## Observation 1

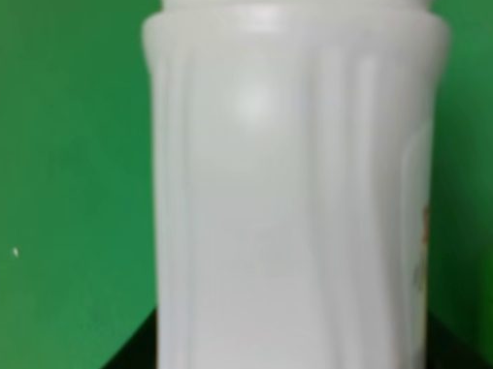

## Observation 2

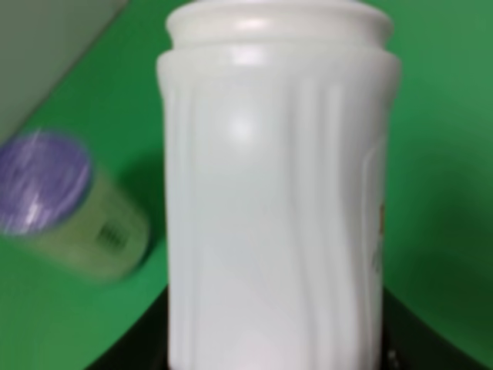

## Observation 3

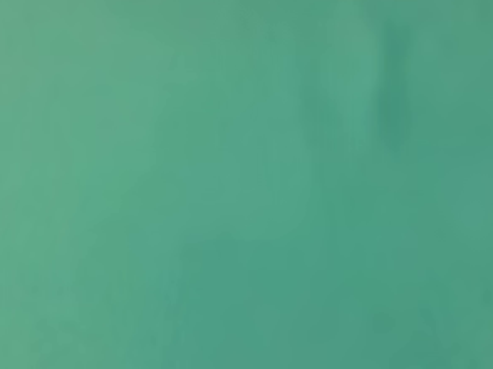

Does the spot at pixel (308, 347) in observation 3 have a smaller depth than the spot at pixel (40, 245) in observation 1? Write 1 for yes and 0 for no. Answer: 0
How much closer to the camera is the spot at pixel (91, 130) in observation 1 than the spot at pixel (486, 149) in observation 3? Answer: 10.1in
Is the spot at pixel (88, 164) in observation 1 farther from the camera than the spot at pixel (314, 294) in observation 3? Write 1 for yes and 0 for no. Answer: 0
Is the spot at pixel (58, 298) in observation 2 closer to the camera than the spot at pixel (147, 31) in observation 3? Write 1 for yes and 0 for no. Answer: 1
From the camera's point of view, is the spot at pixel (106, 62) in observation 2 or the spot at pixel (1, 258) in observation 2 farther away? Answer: the spot at pixel (106, 62) in observation 2
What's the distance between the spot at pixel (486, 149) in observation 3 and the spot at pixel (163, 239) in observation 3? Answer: about 5.5in
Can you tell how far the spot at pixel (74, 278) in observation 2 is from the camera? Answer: about 13.7in
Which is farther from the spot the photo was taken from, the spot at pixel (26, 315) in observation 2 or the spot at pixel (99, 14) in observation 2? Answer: the spot at pixel (99, 14) in observation 2
